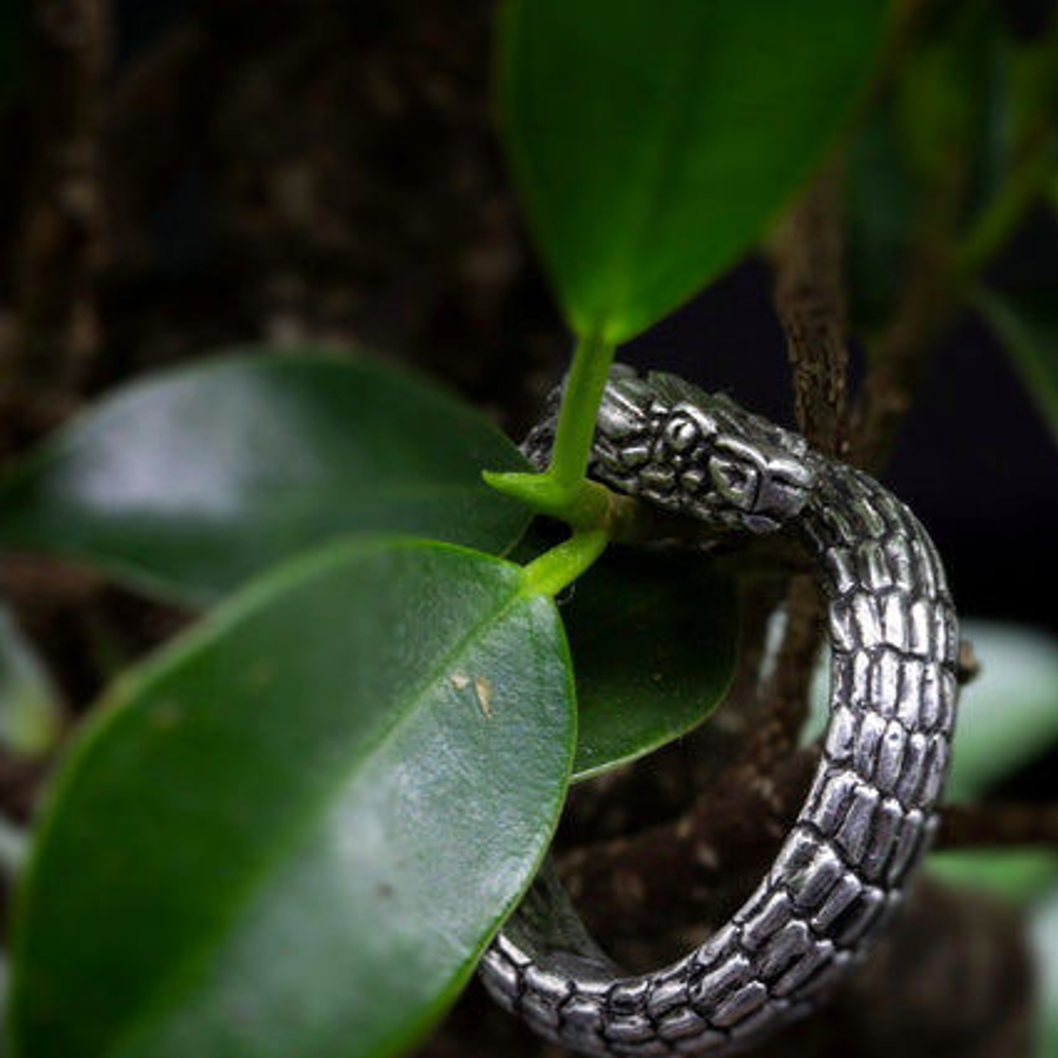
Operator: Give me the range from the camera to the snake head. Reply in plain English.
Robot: 74 mm or so.
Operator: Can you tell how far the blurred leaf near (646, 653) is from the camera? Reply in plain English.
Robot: Around 78 mm.
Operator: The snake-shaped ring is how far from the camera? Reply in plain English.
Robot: Maybe 75 mm.
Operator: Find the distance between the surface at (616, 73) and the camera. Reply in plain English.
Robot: The camera is 73 mm from the surface at (616, 73).
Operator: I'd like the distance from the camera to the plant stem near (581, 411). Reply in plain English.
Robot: I'd say 74 mm.
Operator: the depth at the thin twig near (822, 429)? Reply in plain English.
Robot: It's about 75 mm away.
